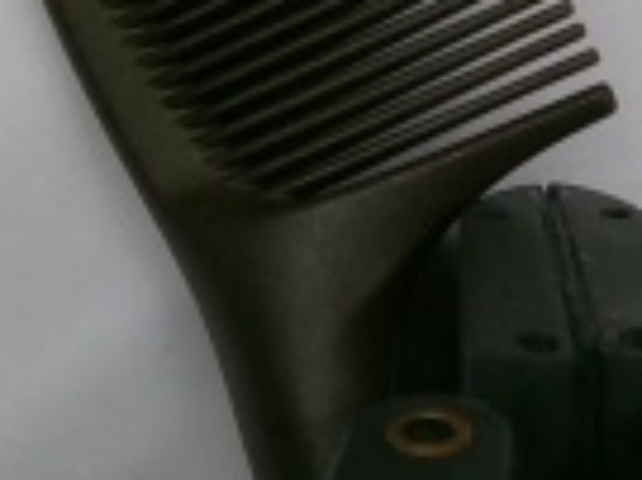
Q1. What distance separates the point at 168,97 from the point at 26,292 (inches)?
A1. 1.1 inches

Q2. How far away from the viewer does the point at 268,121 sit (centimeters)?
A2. 10.0 centimeters

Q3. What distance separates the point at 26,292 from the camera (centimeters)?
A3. 11.6 centimeters

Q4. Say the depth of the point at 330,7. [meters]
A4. 0.103 meters

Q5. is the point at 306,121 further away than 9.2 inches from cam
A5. no

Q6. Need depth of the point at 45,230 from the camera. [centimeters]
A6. 11.8 centimeters

